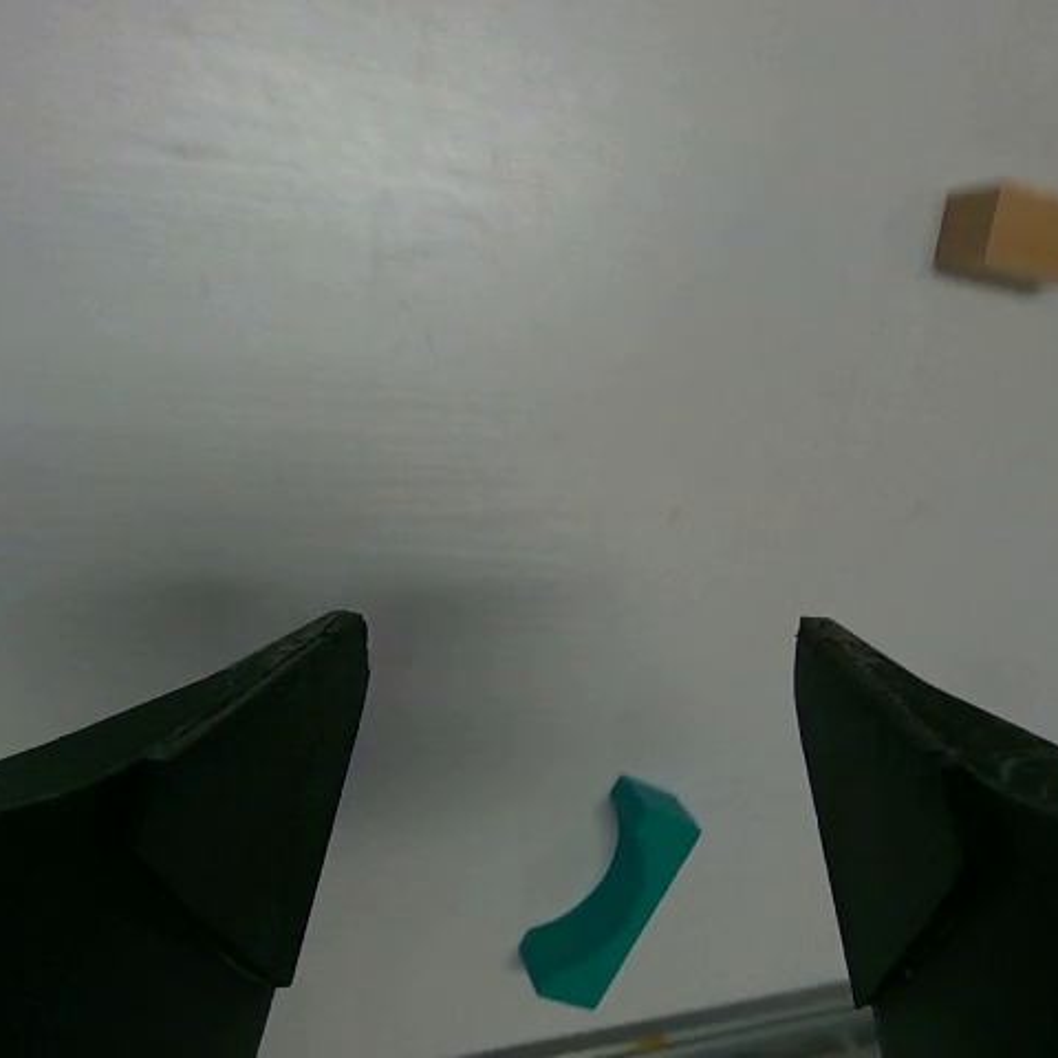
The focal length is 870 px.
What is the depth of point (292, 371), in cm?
23.6
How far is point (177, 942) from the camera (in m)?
0.086
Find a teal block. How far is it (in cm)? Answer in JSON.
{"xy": [571, 957], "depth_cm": 29.5}
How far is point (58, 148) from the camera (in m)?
0.206
